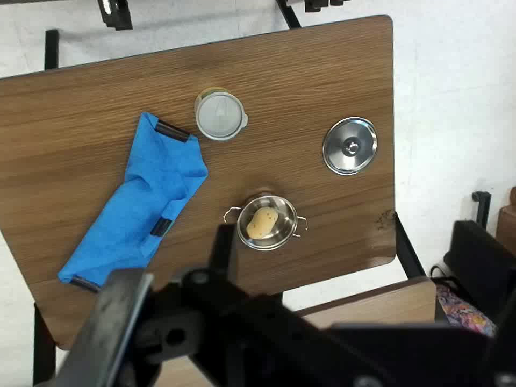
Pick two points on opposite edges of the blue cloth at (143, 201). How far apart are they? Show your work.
Physical span ≈ 27.2 cm
Edge pixels: (99, 287), (177, 139)
Span in pixels = √((177 − 99)² + (287 − 139)²) = 167 px
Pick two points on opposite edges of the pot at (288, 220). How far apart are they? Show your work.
Physical span ≈ 9.9 cm
Edge pixels: (250, 200), (284, 245)
Span in pixels = √((284 − 250)² + (245 − 200)²) = 56 px
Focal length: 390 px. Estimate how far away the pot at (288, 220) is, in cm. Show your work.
Distance = focal length × physical span / span in pixels = 390 × 9.9 / 56 = 68.9 cm
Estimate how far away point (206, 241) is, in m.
0.664
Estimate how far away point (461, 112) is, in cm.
137.9
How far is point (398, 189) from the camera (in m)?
1.448
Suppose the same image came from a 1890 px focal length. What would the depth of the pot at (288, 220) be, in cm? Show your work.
Distance = focal length × physical span / span in pixels = 1890 × 9.9 / 56 = 334.1 cm
